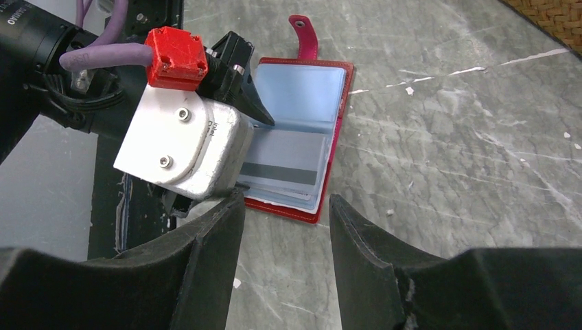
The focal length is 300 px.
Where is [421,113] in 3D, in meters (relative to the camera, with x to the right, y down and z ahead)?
(0.112, -0.045, 0.264)

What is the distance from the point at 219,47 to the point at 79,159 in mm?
321

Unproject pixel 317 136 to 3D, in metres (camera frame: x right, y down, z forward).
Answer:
(0.020, -0.025, 0.280)

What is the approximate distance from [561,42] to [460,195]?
0.489ft

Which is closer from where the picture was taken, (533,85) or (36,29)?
(36,29)

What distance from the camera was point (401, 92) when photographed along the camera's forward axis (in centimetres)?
27.3

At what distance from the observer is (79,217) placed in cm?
36.6

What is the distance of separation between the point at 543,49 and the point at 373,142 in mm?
157

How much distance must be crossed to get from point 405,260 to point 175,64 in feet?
0.32

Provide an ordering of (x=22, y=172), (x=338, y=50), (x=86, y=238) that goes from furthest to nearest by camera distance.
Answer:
(x=22, y=172)
(x=86, y=238)
(x=338, y=50)

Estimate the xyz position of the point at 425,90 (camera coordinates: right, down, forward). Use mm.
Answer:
(117, -66, 267)

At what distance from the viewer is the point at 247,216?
0.978ft

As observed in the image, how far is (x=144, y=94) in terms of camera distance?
0.397 feet

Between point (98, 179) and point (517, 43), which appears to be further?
point (98, 179)

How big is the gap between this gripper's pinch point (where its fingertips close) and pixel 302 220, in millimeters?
127

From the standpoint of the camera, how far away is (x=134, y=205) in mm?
346

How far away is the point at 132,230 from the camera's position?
0.34 m

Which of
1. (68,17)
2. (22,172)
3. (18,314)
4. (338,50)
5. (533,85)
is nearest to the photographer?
(18,314)

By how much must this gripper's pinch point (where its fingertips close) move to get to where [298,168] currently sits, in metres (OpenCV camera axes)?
(0.008, -0.014, 0.128)

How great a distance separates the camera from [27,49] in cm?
14.6

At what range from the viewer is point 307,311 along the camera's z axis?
262 mm

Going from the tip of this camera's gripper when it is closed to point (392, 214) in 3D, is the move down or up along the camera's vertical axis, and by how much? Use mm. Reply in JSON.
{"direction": "down", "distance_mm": 25}

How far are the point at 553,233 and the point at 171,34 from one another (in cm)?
27.8

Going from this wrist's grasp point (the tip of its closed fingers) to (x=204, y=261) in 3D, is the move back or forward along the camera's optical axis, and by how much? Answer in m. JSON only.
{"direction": "back", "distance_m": 0.063}

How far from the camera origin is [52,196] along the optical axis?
1.279ft

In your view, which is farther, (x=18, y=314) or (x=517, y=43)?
(x=517, y=43)

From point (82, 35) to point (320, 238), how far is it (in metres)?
0.23
